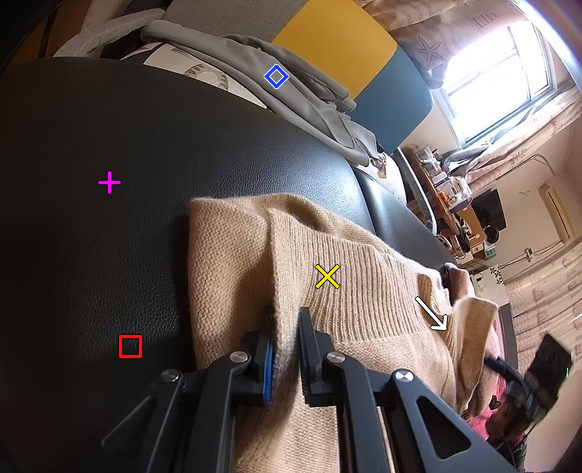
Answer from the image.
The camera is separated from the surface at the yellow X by fifteen centimetres.
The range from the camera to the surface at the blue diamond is forty-nine centimetres.
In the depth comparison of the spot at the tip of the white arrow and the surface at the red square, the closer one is the surface at the red square.
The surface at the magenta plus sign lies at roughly ten centimetres from the camera.
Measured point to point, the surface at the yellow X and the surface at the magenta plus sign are sixteen centimetres apart.
